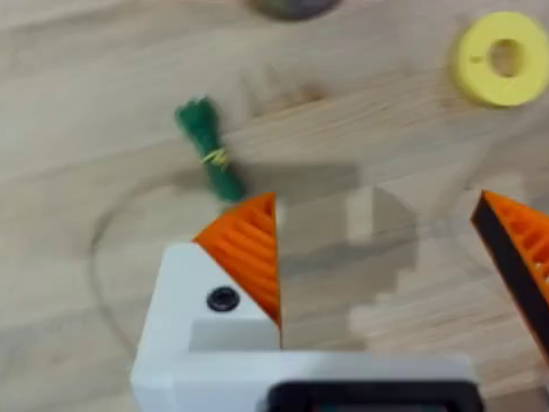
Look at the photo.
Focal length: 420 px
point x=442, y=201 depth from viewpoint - 0.414 m
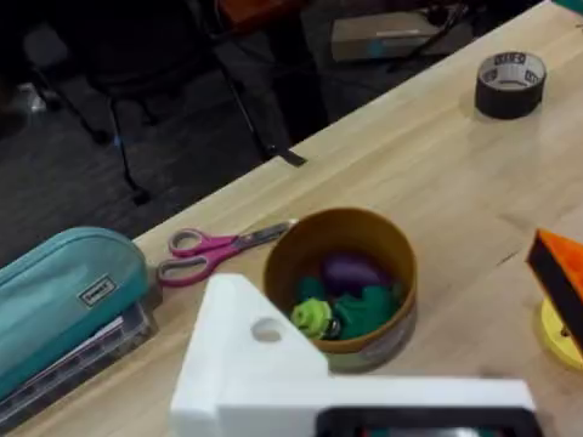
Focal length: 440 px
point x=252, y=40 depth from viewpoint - 2.695 m
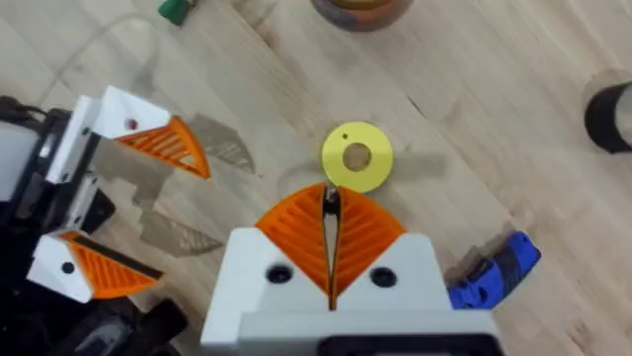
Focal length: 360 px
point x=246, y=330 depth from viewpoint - 0.103 m
